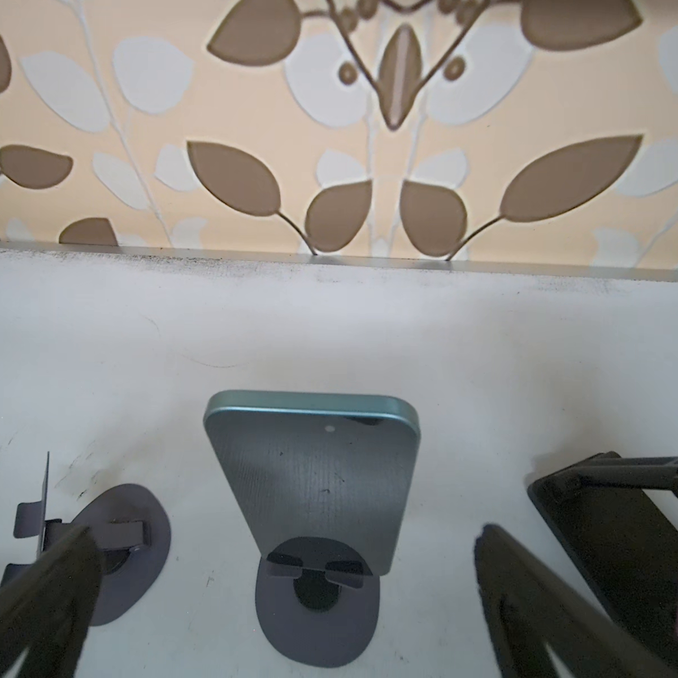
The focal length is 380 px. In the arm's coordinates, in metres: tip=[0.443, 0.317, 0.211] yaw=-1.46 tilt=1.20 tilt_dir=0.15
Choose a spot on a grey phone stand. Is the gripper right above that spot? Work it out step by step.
Grey phone stand: at (313, 622)
Spot straight below the gripper: (313, 632)
Offset right in the image ≈ 0.000 m
Offset up in the image ≈ 0.005 m
Image right, in the arm's axes = (cos(yaw), sin(yaw)) = (cos(-1.46), sin(-1.46)) = (0.111, -0.994)
Image up, in the arm's axes = (-sin(yaw), cos(yaw)) = (0.994, 0.111)
Move = offset right × image right + offset up × image up = 0.000 × (0.111, -0.994) + 0.005 × (0.994, 0.111) = (0.005, 0.001) m
Goal = tip + move = (0.443, 0.317) + (0.005, 0.001) = (0.448, 0.318) m
Length of the move = √(0.005² + 0.001²) = 0.005 m
Lined up (within 0.02 m)? 0.005 < 0.02, so yes
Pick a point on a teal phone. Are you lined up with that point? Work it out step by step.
Teal phone: at (313, 469)
Spot straight below the gripper: (313, 632)
Offset right in the image ≈ 0.007 m
Offset up in the image ≈ 0.030 m
Image right, in the arm's axes = (cos(yaw), sin(yaw)) = (cos(-1.46), sin(-1.46)) = (0.111, -0.994)
Image up, in the arm's axes = (-sin(yaw), cos(yaw)) = (0.994, 0.111)
Move = offset right × image right + offset up × image up = 0.007 × (0.111, -0.994) + 0.030 × (0.994, 0.111) = (0.031, -0.004) m
Goal = tip + move = (0.443, 0.317) + (0.031, -0.004) = (0.474, 0.313) m
Length of the move = √(0.031² + (-0.004)²) = 0.031 m
Lined up (within 0.02 m)? 0.031 ≥ 0.02, so no
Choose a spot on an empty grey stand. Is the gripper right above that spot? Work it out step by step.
Empty grey stand: at (120, 529)
Spot straight below the gripper: (313, 632)
Offset right in the image ≈ -0.134 m
Offset up in the image ≈ 0.054 m
Image right, in the arm's axes = (cos(yaw), sin(yaw)) = (cos(-1.46), sin(-1.46)) = (0.111, -0.994)
Image up, in the arm's axes = (-sin(yaw), cos(yaw)) = (0.994, 0.111)
Move = offset right × image right + offset up × image up = -0.134 × (0.111, -0.994) + 0.054 × (0.994, 0.111) = (0.039, 0.139) m
Goal = tip + move = (0.443, 0.317) + (0.039, 0.139) = (0.482, 0.456) m
Length of the move = √(0.039² + 0.139²) = 0.144 m
Lined up (within 0.02 m)? 0.144 ≥ 0.02, so no
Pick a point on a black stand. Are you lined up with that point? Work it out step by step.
Black stand: at (601, 529)
Spot straight below the gripper: (313, 632)
Offset right in the image ≈ 0.195 m
Offset up in the image ≈ 0.048 m
Image right, in the arm's axes = (cos(yaw), sin(yaw)) = (cos(-1.46), sin(-1.46)) = (0.111, -0.994)
Image up, in the arm's axes = (-sin(yaw), cos(yaw)) = (0.994, 0.111)
Move = offset right × image right + offset up × image up = 0.195 × (0.111, -0.994) + 0.048 × (0.994, 0.111) = (0.069, -0.189) m
Goal = tip + move = (0.443, 0.317) + (0.069, -0.189) = (0.512, 0.128) m
Length of the move = √(0.069² + (-0.189)²) = 0.201 m
Lined up (within 0.02 m)? 0.201 ≥ 0.02, so no
